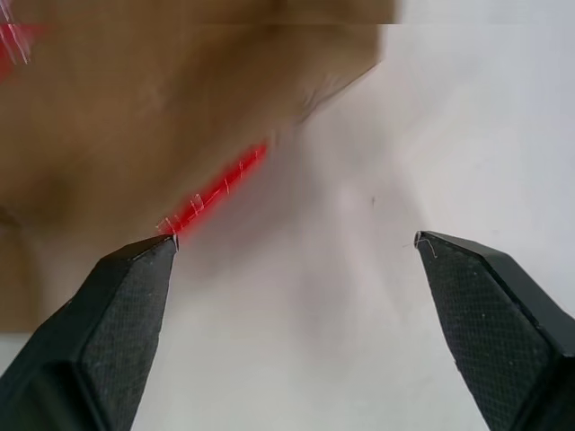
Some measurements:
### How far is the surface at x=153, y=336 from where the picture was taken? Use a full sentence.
The surface at x=153, y=336 appears at a camera distance of 8.4 cm.

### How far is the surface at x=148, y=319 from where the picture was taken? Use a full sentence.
The surface at x=148, y=319 appears at a camera distance of 8.1 cm.

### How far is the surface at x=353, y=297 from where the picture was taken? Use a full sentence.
The surface at x=353, y=297 appears at a camera distance of 12.6 cm.

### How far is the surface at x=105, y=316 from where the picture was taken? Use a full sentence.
The surface at x=105, y=316 appears at a camera distance of 6.2 cm.

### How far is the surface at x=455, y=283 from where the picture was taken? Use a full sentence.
The surface at x=455, y=283 appears at a camera distance of 8.2 cm.

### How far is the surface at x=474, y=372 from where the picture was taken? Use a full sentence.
The surface at x=474, y=372 appears at a camera distance of 7.4 cm.

